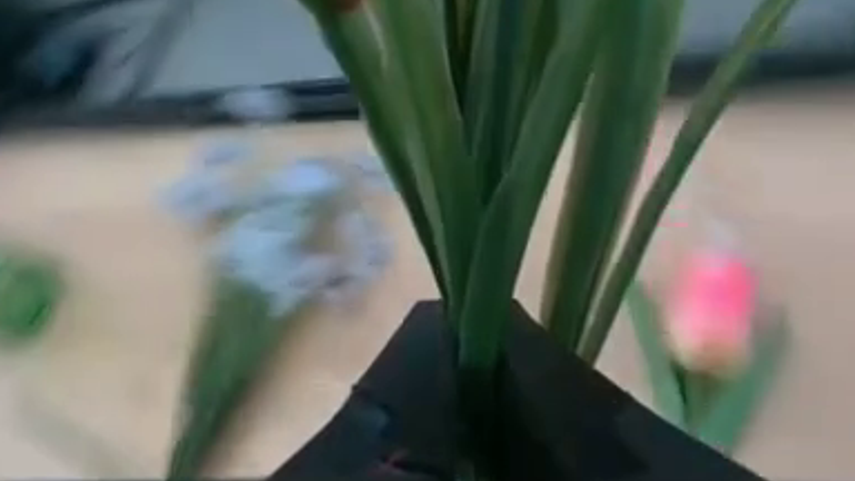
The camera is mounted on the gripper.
estimated 3D distance, the pink tulip at pixel [711, 292] to the leaf at pixel [666, 379]	2in.
the pink tulip at pixel [711, 292] depth from viewpoint	11in.
depth of the leaf at pixel [666, 379]	12in.
